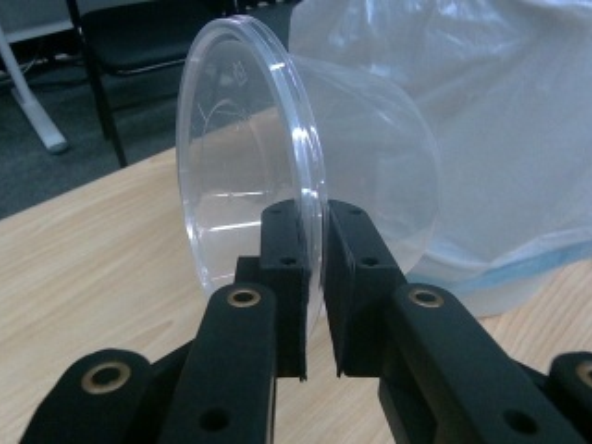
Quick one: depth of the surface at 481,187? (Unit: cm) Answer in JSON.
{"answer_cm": 20}
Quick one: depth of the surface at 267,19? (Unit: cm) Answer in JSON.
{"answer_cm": 211}
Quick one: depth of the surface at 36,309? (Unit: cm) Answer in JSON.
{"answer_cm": 30}
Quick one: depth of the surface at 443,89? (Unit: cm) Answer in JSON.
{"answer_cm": 17}
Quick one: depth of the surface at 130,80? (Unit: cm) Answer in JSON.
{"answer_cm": 159}
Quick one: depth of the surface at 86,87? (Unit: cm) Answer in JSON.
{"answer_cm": 162}
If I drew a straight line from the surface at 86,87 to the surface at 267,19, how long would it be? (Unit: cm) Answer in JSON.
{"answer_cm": 102}
